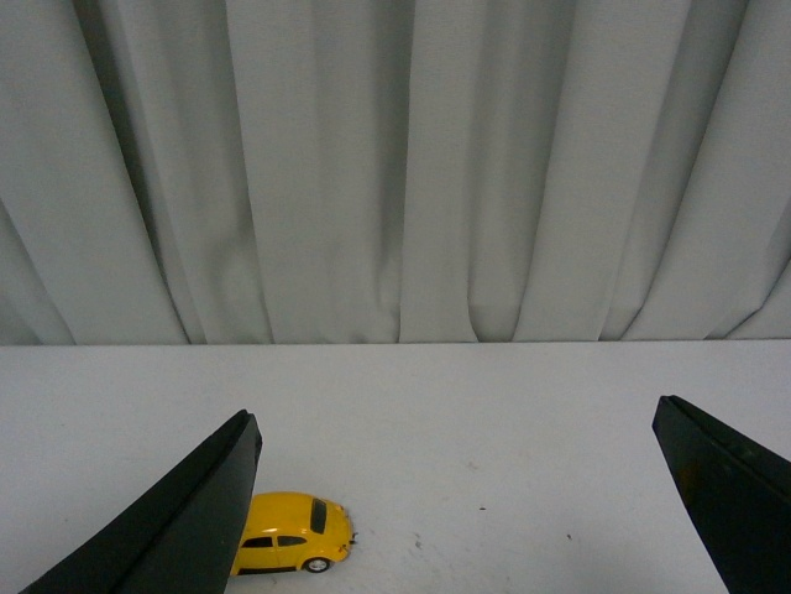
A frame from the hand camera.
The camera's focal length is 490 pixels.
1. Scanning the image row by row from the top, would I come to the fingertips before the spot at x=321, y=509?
Yes.
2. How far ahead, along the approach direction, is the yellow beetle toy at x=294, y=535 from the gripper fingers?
The yellow beetle toy at x=294, y=535 is 12.7 centimetres ahead.
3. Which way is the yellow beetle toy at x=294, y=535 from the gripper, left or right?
Pretty sure it's left.
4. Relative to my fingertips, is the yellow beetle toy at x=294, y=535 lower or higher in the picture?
The yellow beetle toy at x=294, y=535 is lower in the picture.
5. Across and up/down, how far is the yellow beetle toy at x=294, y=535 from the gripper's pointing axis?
Go 7.5 centimetres to the left and 22.5 centimetres down.
